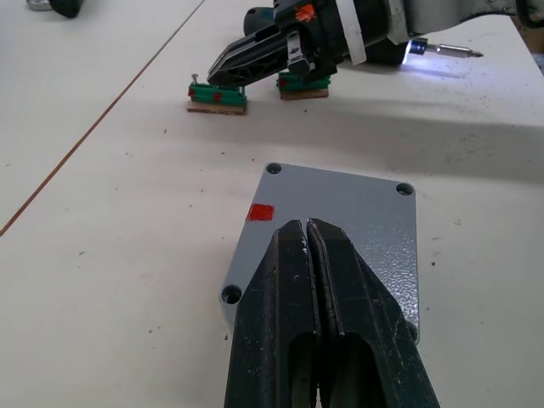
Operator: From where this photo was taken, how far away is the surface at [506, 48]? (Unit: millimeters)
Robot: 368 mm
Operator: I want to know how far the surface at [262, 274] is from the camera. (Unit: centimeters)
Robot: 7.3 cm
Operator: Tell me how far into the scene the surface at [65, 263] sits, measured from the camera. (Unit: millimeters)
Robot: 200 mm
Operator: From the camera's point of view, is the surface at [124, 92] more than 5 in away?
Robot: yes
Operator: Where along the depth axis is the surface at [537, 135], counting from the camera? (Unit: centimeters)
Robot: 27.1 cm
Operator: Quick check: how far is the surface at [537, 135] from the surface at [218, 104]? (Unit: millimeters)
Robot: 267 mm
